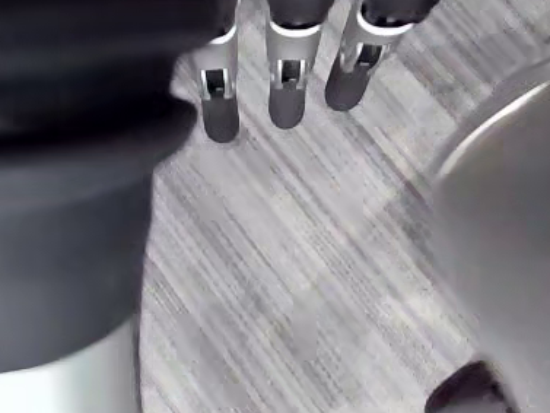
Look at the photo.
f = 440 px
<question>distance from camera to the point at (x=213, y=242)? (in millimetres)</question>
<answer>617 mm</answer>
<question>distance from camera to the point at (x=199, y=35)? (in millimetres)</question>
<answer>63 mm</answer>
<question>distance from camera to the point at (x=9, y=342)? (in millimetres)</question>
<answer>58 mm</answer>
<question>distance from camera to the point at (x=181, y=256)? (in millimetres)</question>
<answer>626 mm</answer>
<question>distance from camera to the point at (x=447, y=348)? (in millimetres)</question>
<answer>572 mm</answer>
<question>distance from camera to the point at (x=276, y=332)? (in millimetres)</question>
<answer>606 mm</answer>
